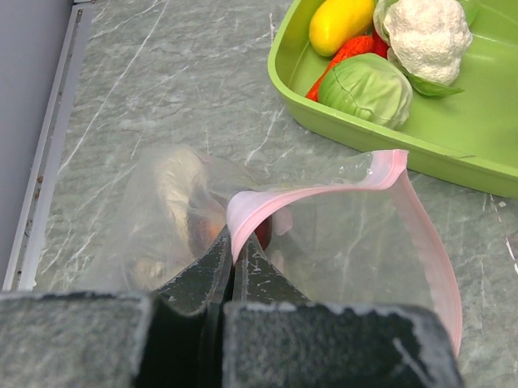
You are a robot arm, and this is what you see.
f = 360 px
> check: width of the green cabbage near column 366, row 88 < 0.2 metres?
Yes.
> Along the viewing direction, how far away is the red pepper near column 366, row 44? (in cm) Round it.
44 centimetres.
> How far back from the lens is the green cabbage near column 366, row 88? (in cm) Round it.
36 centimetres.
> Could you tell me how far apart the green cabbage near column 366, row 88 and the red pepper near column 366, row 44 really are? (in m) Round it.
0.12 metres.
